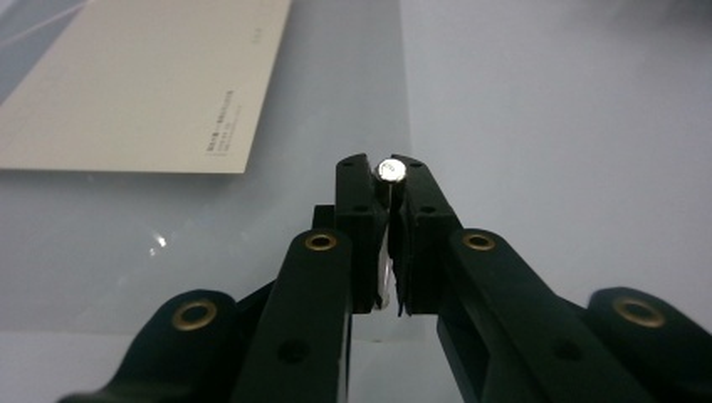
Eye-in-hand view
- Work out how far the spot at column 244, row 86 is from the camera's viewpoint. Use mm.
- 206 millimetres
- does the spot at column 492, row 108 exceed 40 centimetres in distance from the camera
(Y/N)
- N
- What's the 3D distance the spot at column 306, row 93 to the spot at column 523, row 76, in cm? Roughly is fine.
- 14 centimetres
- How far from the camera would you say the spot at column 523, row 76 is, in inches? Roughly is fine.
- 9 inches
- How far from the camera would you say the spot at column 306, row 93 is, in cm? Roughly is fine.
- 21 centimetres
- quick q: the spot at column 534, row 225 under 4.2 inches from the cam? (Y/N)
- N
